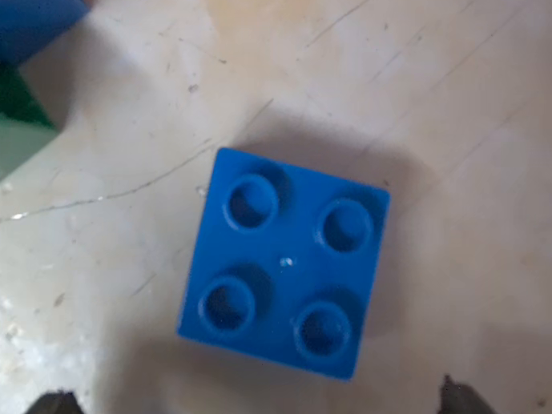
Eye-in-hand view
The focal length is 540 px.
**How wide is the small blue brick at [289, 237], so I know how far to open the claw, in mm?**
About 32 mm, judging by the image.

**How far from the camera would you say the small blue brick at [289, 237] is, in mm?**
I'd say 97 mm.

